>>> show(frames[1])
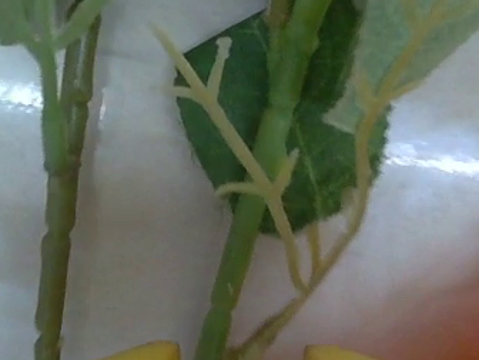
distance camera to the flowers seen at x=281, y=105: 0.091 m
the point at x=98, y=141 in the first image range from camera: 0.095 m
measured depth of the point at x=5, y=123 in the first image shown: 0.092 m
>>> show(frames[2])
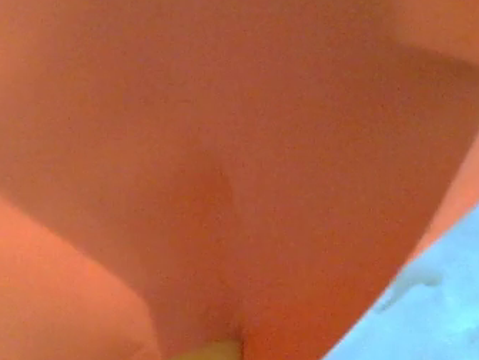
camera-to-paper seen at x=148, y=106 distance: 0.172 m
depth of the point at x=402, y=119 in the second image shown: 0.193 m
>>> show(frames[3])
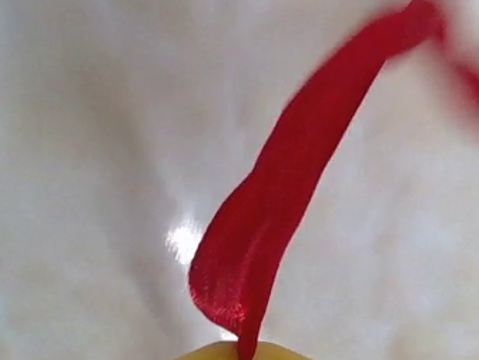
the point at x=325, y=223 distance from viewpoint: 0.165 m
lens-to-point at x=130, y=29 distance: 0.133 m
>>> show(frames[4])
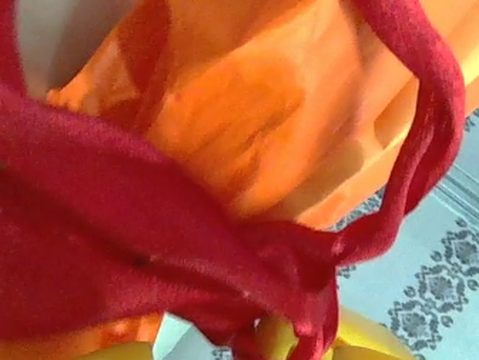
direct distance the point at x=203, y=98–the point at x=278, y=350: 0.060 m
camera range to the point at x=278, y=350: 0.119 m
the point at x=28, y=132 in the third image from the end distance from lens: 0.163 m
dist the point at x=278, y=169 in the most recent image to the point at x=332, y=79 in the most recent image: 0.019 m
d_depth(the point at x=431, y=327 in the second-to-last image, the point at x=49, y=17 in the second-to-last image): 0.063 m
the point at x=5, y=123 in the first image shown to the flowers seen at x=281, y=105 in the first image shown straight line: 0.046 m
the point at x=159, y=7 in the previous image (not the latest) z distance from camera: 0.133 m
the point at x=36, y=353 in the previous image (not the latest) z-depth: 0.154 m
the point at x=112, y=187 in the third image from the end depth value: 0.168 m
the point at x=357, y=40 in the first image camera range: 0.090 m
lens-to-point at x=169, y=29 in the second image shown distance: 0.174 m
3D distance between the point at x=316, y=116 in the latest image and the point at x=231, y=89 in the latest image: 0.016 m
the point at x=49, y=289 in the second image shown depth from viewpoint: 0.161 m
